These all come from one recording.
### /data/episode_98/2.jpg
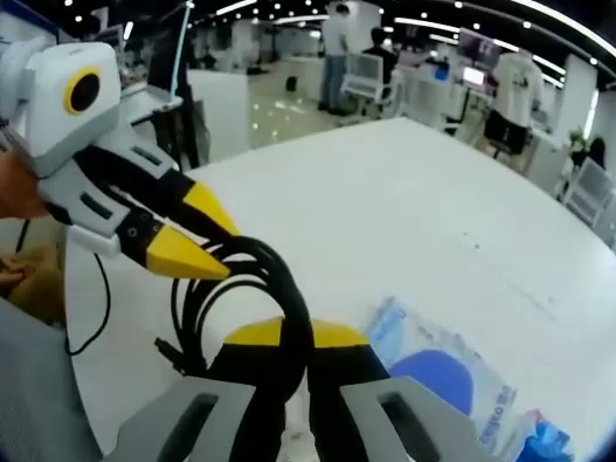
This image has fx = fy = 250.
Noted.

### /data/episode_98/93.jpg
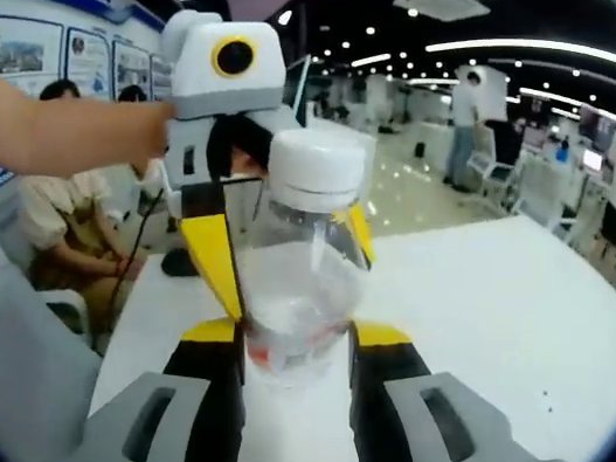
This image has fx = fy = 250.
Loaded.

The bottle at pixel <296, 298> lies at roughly 92 mm from the camera.
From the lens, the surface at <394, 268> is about 455 mm away.
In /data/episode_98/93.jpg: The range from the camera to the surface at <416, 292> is 394 mm.
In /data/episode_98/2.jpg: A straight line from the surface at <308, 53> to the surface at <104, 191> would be 5533 mm long.
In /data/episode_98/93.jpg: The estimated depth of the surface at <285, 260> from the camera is 91 mm.
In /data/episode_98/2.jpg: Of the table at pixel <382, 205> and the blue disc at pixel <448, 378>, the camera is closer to the blue disc.
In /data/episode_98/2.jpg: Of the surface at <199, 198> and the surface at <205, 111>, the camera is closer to the surface at <199, 198>.
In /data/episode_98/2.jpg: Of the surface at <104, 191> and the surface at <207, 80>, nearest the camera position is the surface at <104, 191>.
